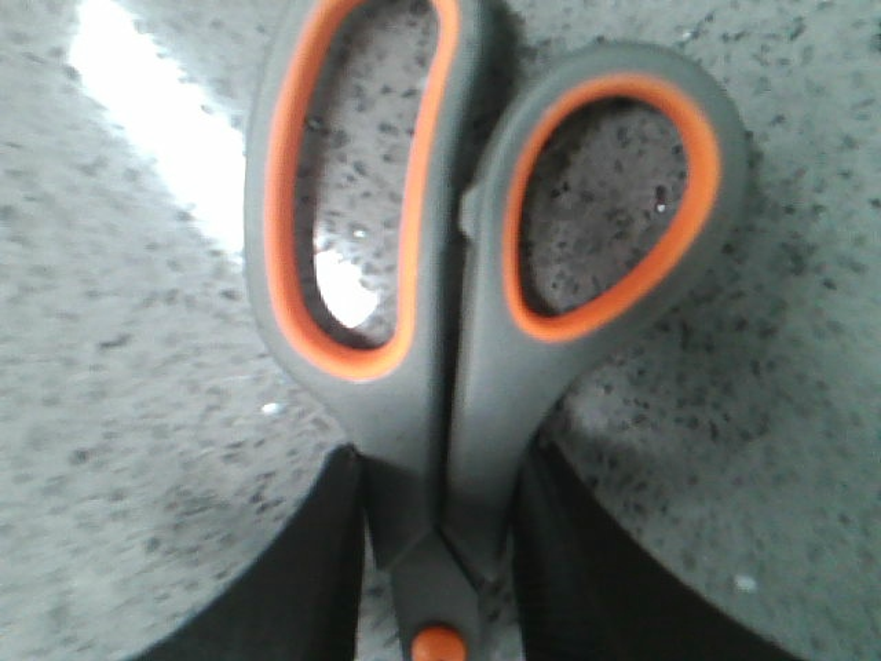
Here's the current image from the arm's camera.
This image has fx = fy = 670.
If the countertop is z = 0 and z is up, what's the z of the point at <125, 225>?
0 millimetres
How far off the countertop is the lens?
121 millimetres
